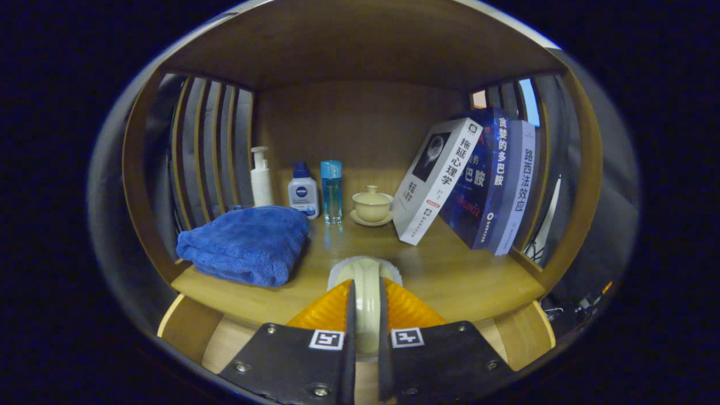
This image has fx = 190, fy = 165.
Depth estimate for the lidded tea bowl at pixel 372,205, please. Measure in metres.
0.338
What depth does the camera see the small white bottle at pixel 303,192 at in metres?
0.378
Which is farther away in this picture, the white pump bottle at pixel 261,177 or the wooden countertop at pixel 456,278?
white pump bottle
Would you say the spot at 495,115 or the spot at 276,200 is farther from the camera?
spot at 276,200
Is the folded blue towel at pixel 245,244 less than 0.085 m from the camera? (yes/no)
No.
